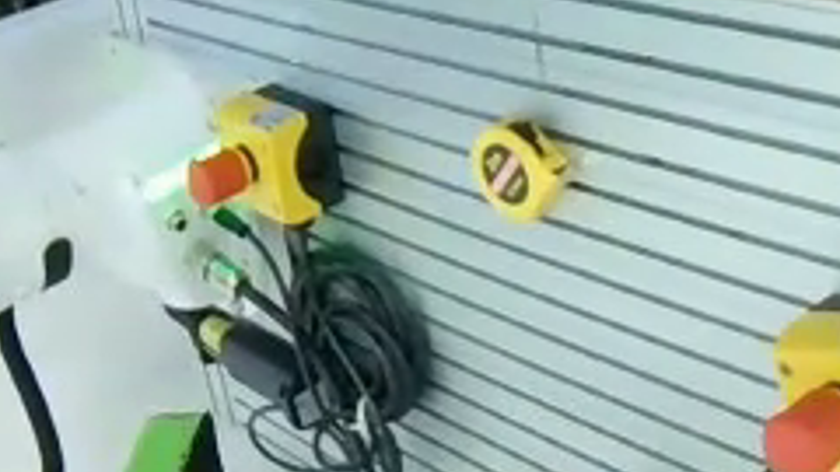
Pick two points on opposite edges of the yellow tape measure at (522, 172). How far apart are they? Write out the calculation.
Actual size ≈ 5.9 cm
Opposite edges: (483, 132), (552, 202)
Size in the image = sqrt((552 - 483)^2 + (202 - 132)^2) = 98 px
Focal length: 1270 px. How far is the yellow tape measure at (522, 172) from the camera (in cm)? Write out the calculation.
Distance from the camera = focal length * actual size / size in the image = 1270 * 5.9 / 98 = 76.5 cm
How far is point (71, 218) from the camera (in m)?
0.912
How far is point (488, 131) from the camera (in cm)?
75.9
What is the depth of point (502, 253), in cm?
82.7
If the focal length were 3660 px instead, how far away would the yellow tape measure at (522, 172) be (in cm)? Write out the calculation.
Distance from the camera = focal length * actual size / size in the image = 3660 * 5.9 / 98 = 220.3 cm
